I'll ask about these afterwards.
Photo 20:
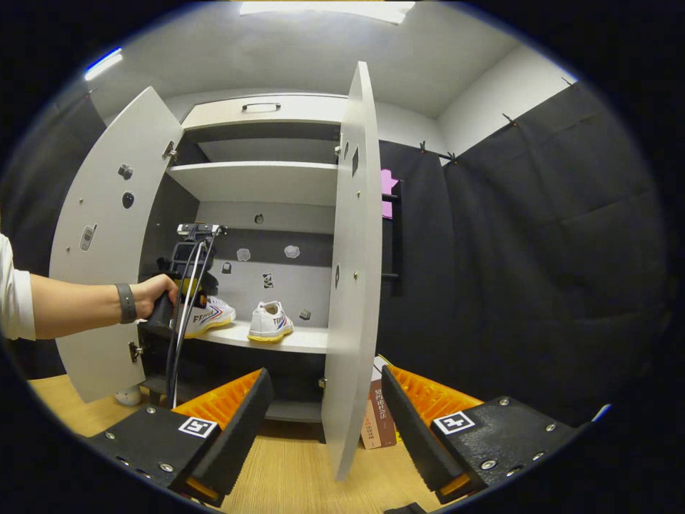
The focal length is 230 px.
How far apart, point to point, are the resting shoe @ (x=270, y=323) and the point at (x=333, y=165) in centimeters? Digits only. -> 43.2
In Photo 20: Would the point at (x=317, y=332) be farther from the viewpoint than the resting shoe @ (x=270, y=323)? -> yep
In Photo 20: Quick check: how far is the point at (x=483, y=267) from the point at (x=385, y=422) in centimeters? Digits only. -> 79.6
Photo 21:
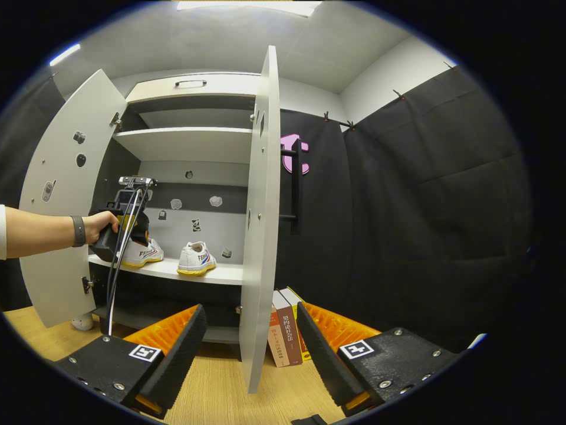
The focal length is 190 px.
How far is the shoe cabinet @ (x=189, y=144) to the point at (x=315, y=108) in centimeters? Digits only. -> 169.9
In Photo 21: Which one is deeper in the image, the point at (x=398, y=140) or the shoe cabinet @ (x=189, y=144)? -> point at (x=398, y=140)
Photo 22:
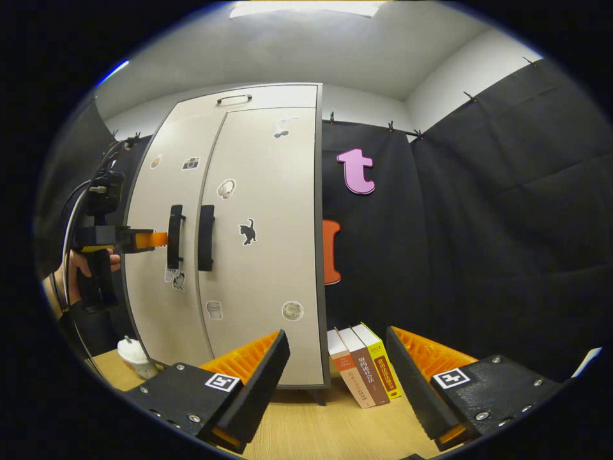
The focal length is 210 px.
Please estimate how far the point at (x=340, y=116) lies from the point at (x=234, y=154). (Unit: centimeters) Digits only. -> 157.0
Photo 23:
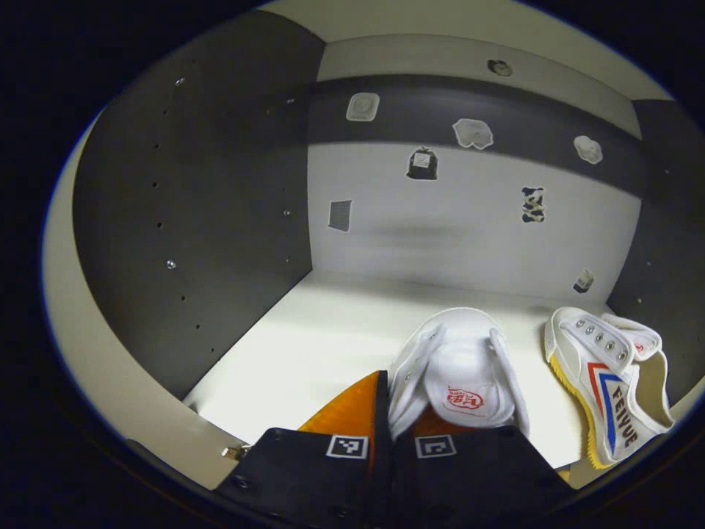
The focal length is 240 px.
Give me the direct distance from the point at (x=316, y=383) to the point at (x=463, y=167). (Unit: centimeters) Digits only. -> 30.3
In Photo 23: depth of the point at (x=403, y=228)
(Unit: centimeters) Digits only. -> 30.5
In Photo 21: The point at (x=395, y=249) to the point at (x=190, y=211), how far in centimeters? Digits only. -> 93.8
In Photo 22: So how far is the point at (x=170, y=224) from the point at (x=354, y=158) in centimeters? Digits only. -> 92.9
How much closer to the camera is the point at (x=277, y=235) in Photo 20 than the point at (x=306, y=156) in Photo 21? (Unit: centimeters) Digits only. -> 31.2
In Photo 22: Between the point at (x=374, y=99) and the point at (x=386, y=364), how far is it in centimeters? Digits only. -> 241.1
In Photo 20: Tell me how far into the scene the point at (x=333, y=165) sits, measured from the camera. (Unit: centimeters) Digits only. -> 52.2
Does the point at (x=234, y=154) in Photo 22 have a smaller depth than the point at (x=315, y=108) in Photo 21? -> yep
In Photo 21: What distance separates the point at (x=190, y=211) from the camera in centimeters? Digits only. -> 67.8
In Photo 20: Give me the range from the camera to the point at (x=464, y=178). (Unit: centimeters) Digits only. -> 101.9
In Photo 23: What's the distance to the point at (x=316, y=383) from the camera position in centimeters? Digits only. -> 16.7
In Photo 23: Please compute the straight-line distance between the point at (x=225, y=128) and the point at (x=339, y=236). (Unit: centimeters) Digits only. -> 22.8
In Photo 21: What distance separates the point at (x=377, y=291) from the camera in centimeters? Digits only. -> 78.4
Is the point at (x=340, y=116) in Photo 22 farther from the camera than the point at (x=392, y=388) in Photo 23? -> yep
